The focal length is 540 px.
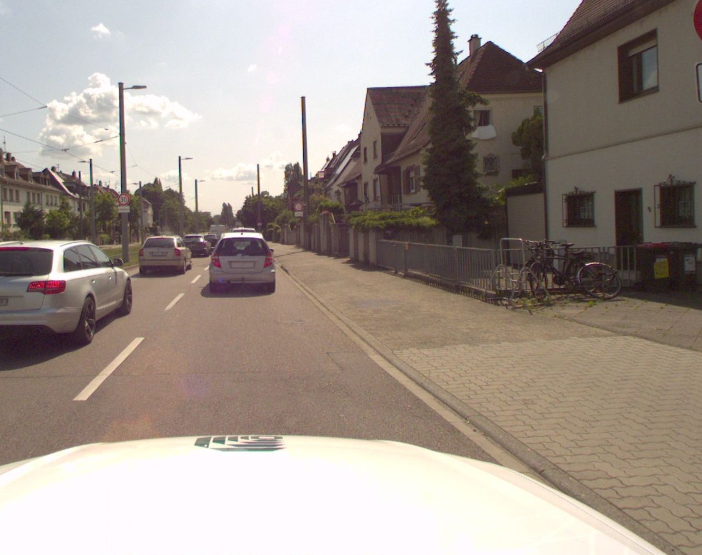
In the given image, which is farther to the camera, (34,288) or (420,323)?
(420,323)

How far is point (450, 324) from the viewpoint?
9.05 m

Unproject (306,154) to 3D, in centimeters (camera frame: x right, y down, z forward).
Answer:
(-339, -871, 3844)

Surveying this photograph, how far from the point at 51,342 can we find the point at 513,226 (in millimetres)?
17041

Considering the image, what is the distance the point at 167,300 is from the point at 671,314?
30.2 ft

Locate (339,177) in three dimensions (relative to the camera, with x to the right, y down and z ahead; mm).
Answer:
(-1581, -10106, 55586)

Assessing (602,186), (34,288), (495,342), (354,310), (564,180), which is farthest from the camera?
(564,180)

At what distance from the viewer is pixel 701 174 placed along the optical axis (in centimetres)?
1245

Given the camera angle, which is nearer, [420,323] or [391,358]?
[391,358]

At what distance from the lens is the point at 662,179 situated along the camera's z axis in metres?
13.4

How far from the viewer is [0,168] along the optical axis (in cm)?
5959

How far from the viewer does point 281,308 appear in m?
10.9

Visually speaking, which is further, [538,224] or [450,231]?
[450,231]

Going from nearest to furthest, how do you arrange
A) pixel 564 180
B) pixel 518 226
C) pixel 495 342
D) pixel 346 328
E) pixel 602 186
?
1. pixel 495 342
2. pixel 346 328
3. pixel 602 186
4. pixel 564 180
5. pixel 518 226

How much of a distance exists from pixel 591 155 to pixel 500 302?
22.4ft

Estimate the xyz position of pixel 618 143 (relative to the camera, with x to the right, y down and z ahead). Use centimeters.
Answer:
(624, -327, 1466)

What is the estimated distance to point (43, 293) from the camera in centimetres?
596

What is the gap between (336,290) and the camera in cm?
1425

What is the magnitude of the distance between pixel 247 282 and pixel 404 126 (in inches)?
1014

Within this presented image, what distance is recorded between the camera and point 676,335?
25.6 feet

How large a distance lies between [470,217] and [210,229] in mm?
45991

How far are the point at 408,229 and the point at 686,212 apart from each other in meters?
8.90

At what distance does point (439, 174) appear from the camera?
1995 centimetres
